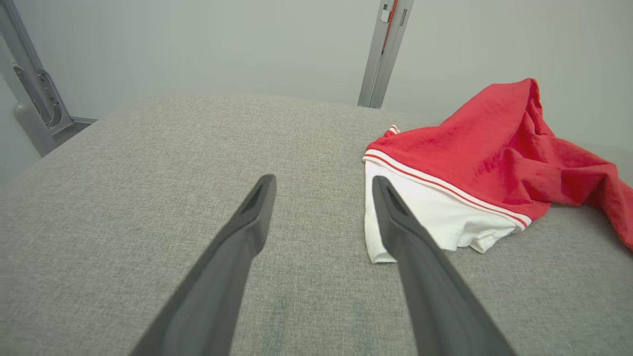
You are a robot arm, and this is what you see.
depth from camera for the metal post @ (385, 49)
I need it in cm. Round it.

Roughly 63cm from the viewpoint.

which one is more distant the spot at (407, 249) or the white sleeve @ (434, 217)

the white sleeve @ (434, 217)

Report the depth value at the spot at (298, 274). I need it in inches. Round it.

Estimated at 6in.

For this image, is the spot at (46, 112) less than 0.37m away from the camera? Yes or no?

No.

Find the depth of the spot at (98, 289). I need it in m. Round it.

It's roughly 0.14m from the lens.

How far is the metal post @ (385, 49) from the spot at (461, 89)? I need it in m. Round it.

approx 0.25m

